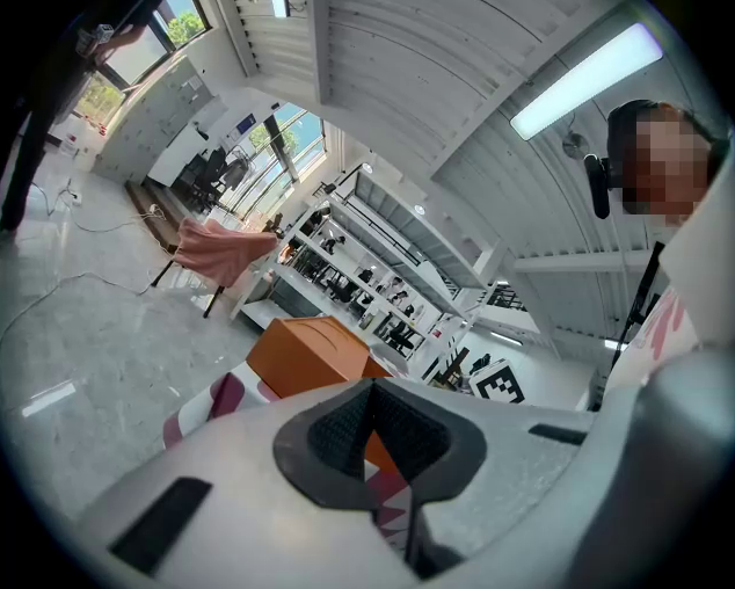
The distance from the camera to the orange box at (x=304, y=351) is 20.0 cm.
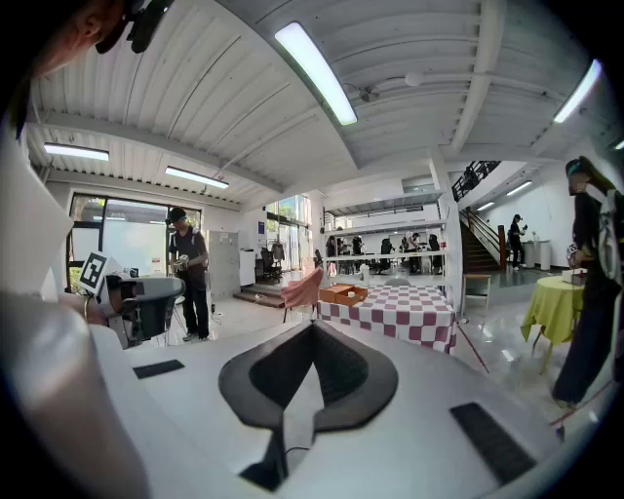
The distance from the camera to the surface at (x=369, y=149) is 229.2 cm.
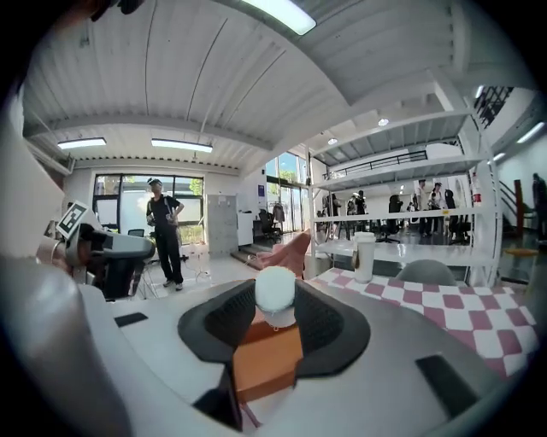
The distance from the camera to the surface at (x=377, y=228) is 254.2 cm.
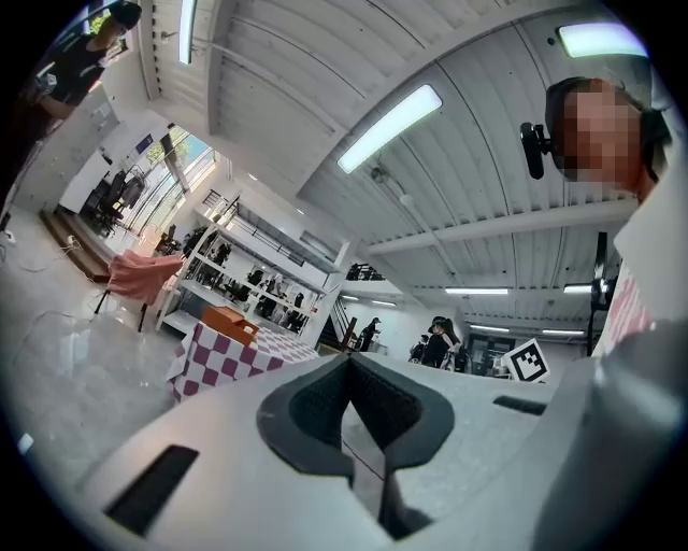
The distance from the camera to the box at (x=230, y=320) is 64.9 cm.
